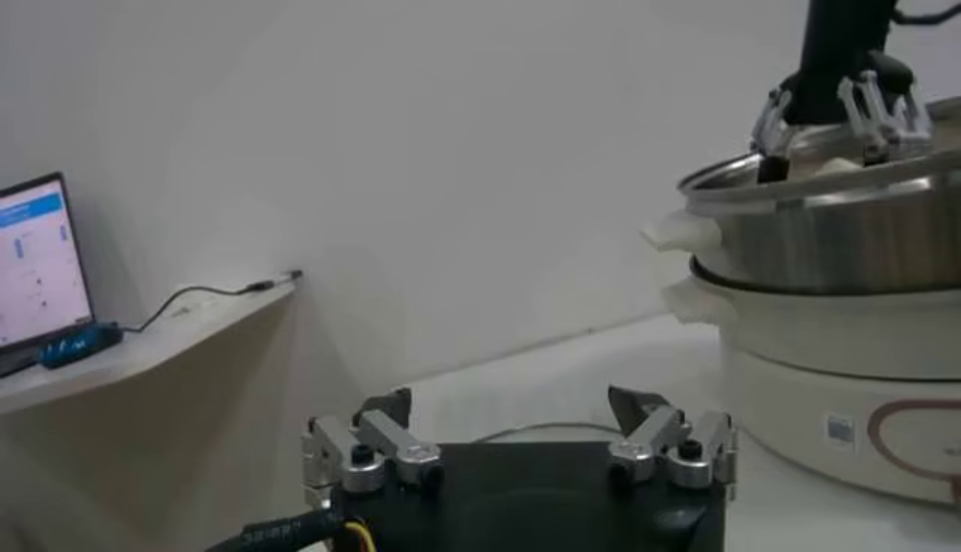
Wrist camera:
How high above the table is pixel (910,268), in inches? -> 6.4
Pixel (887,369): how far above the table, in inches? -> 4.0
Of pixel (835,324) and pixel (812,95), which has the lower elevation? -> pixel (835,324)
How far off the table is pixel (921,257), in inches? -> 6.7
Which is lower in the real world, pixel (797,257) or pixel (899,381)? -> pixel (899,381)
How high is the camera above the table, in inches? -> 10.6
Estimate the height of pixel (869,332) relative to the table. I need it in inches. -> 4.9
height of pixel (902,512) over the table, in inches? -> 0.0
